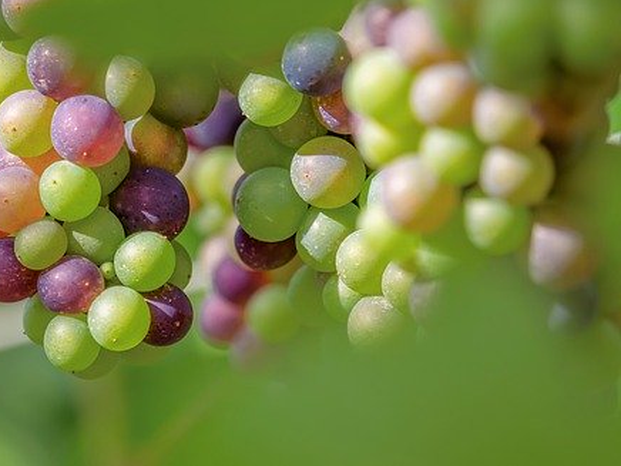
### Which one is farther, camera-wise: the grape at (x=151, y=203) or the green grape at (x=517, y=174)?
grape

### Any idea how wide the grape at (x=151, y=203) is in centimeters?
1.5

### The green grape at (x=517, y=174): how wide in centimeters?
1.2

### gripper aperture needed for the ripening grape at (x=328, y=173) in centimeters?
1.3

